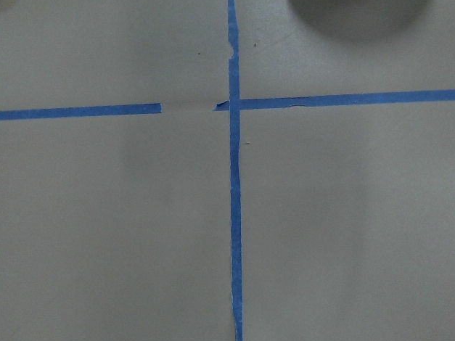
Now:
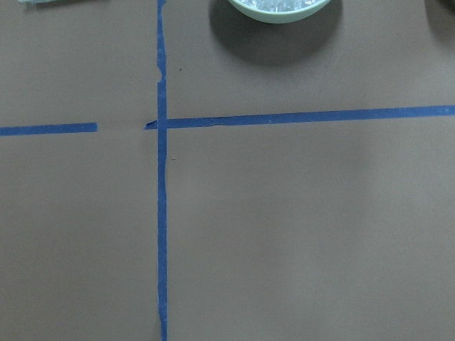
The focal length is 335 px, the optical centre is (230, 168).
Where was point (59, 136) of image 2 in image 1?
[118, 118]
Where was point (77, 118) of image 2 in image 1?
[138, 98]
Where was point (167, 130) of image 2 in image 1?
[241, 111]
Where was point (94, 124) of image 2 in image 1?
[158, 105]
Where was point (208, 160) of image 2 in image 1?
[287, 145]
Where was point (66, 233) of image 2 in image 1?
[127, 225]
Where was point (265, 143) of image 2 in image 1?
[351, 125]
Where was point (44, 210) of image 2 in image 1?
[102, 200]
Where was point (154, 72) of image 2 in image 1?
[225, 48]
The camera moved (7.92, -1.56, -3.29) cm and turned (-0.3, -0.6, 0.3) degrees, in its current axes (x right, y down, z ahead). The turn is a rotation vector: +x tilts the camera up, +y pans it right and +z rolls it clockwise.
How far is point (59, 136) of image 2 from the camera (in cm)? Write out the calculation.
Same point in image 1: (118, 118)
Lens distortion: small
With the camera's turn undone = (118, 118) rotated by (0.3, 0.6, -0.3) degrees = (122, 117)
Shift in x = 122 - 59 = 63 px
Pixels from centre = 122 - 230 = -108 px
Depth = (focal length * move right - pixels from centre * move ahead) / shift = (335 * 7.92 - (-108) * (-3.29)) / 63 = (2653.2 - 355.32) / 63 = 2297.88 / 63 = 36.5 cm
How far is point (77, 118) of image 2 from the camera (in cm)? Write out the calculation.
Same point in image 1: (138, 98)
Lens distortion: small
With the camera's turn undone = (138, 98) rotated by (0.3, 0.6, -0.3) degrees = (141, 97)
Shift in x = 141 - 77 = 64 px
Pixels from centre = 141 - 230 = -89 px
Depth = (focal length * move right - pixels from centre * move ahead) / shift = (335 * 7.92 - (-89) * (-3.29)) / 64 = (2653.2 - 292.81) / 64 = 2360.39 / 64 = 36.9 cm
